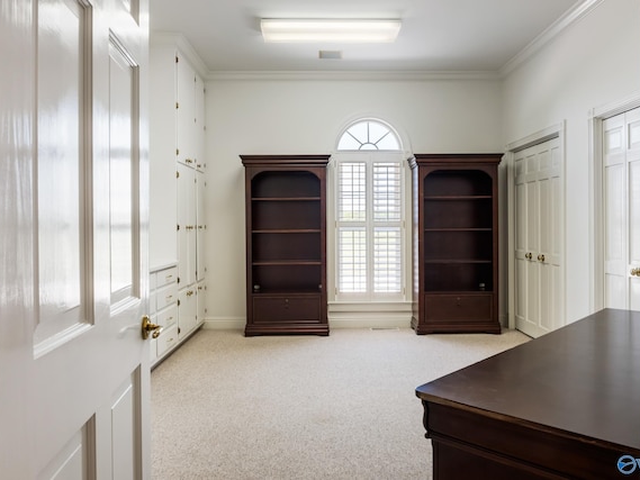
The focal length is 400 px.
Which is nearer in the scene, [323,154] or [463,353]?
[463,353]

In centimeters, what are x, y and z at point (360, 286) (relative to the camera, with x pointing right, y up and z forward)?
(51, -57, 501)

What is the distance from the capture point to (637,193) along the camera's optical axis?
286cm

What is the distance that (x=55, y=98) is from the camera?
0.69 meters

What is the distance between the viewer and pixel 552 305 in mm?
3964

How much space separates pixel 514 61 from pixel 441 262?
2432mm

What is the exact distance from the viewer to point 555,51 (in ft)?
12.5

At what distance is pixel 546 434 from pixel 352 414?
1.92 m

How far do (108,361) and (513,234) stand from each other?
4.82 m

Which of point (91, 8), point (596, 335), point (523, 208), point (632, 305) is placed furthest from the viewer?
point (523, 208)

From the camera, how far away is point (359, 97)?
16.3 feet

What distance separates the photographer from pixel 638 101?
280 centimetres

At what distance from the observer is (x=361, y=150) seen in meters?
5.00

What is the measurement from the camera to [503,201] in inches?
193

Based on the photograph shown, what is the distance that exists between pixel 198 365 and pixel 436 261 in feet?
9.25

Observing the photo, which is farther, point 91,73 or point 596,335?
point 596,335

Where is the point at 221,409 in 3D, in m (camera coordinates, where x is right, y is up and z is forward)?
(-0.67, -1.15, 2.73)

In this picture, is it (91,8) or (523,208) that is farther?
(523,208)

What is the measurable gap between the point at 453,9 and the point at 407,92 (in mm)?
1450

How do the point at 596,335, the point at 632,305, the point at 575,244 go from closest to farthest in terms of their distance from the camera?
1. the point at 596,335
2. the point at 632,305
3. the point at 575,244

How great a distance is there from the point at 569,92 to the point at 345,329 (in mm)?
3341

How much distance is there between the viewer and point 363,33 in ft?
12.6

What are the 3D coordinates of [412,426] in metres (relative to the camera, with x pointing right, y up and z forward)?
(0.56, -1.14, 2.45)
